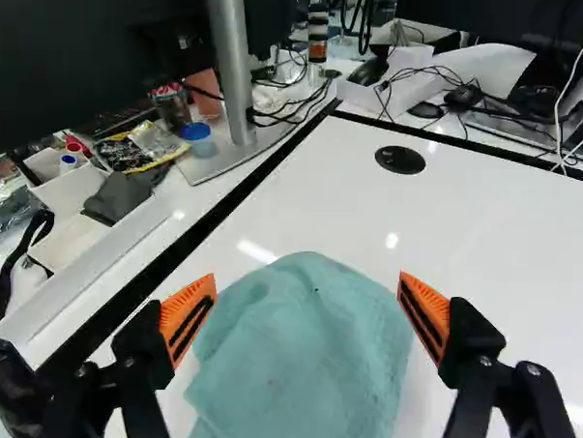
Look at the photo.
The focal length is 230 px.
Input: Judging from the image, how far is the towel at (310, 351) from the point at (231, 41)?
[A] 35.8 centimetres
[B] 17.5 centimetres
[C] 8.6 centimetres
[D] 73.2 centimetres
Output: A
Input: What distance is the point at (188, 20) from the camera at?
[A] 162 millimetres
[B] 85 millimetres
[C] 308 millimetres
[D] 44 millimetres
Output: C
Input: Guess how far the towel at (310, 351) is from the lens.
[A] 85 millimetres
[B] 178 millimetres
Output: B
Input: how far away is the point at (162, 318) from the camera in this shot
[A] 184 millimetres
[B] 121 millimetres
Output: B
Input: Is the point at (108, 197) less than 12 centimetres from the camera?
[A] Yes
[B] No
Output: B
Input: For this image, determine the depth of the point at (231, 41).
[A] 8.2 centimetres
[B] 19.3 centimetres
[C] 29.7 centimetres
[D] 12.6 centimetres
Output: C
